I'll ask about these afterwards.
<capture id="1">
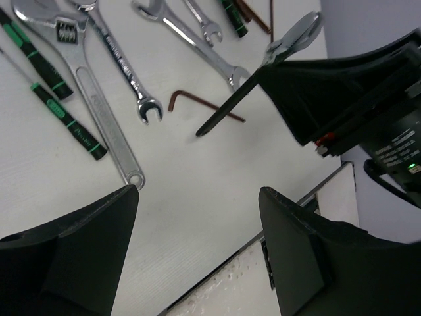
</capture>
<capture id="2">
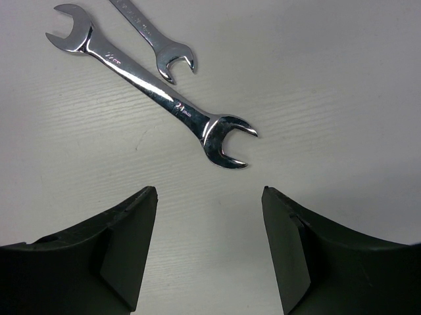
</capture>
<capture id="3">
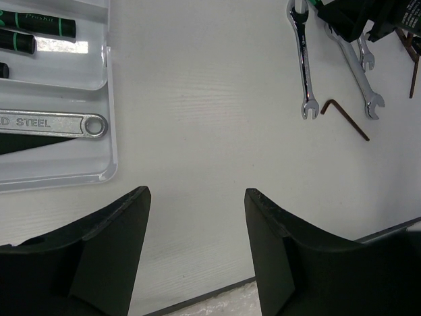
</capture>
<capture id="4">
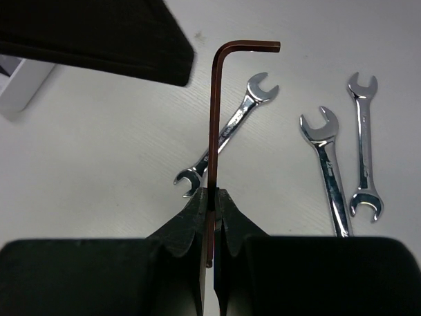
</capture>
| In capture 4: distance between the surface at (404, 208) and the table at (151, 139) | 12 inches. |
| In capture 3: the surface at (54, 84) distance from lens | 10 inches. |
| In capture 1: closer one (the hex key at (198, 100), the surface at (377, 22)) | The hex key at (198, 100). |
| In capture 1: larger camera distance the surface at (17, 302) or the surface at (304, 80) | The surface at (304, 80). |
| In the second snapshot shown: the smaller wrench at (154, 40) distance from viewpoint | 9 inches. |
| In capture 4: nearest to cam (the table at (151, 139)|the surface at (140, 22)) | The surface at (140, 22). |
